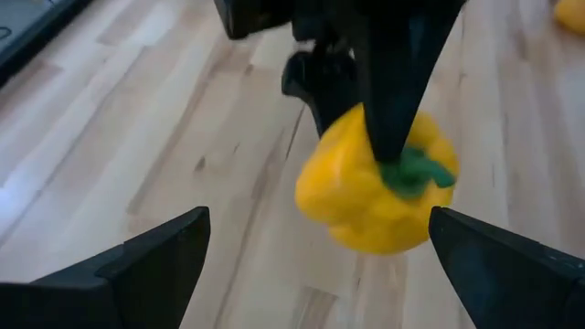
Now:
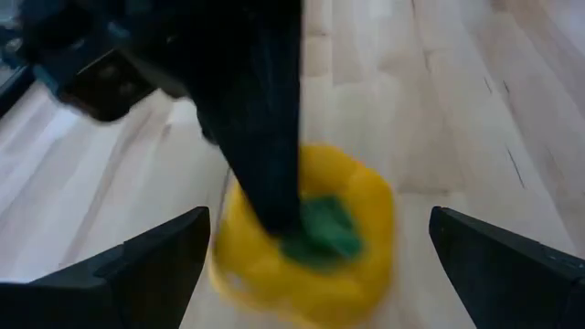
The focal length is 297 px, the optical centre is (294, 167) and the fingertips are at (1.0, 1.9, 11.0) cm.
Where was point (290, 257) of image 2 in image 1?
[386, 183]
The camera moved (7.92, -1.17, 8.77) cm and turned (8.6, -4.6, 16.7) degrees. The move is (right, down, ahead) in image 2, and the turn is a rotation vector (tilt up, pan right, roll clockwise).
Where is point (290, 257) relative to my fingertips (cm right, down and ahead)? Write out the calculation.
Match in image 1: (386, 183)
Lens distortion: small
Without the rotation = (386, 183) rotated by (-8.6, 4.6, -16.7) degrees = (421, 197)
Shift in x = 421 - 290 = 131 px
Pixels from centre = 421 - 294 = 127 px
Depth = (focal length × move right - pixels from centre × move ahead) / shift = (297 × 7.92 - 127 × 8.77) / 131 = (2352.24 - 1113.79) / 131 = 1238.45 / 131 = 9.5 cm
Right of the camera = (x - centre x) × depth / focal length = (290 - 294) × 9.5 / 297 = -0.1 cm
Down from the camera = (y - centre y) × depth / focal length = (257 - 167) × 9.5 / 297 = 2.9 cm
Offset = (right, down, depth) - fingertips = (-0.1, 2.9, 9.5) - (1.0, 1.9, 11.0) = (-1.1, 1.0, -1.5) cm
Between the fingers? yes
